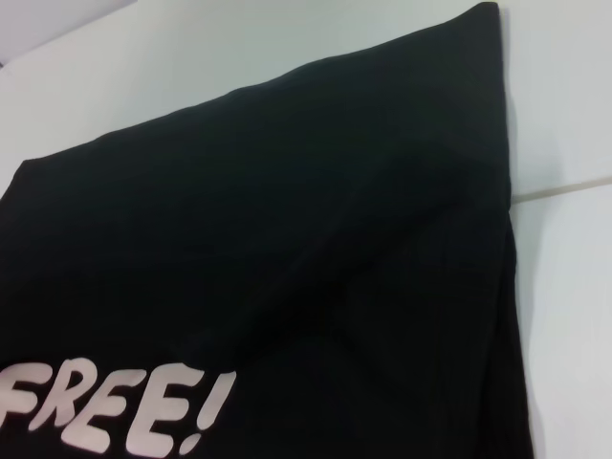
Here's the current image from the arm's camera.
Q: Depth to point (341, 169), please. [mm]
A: That's 402 mm.
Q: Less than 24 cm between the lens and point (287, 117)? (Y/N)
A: N.
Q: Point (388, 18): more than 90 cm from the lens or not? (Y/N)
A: N.
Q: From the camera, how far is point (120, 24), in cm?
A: Point (120, 24) sits about 87.1 cm away.
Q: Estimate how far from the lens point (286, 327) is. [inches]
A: 12.8 in or so.
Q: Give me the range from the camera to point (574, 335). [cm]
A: Depth: 26.0 cm.
